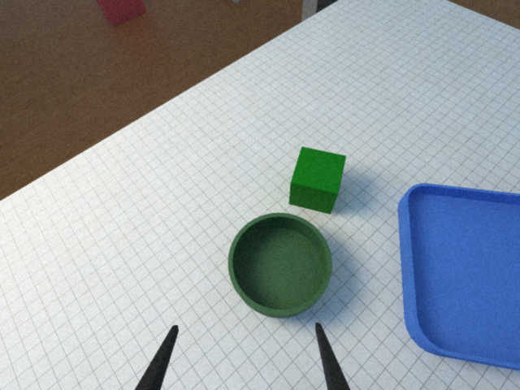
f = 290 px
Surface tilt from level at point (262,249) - 0°
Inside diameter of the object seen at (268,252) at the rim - 8 centimeters
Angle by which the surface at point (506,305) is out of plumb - 90°
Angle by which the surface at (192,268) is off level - 0°
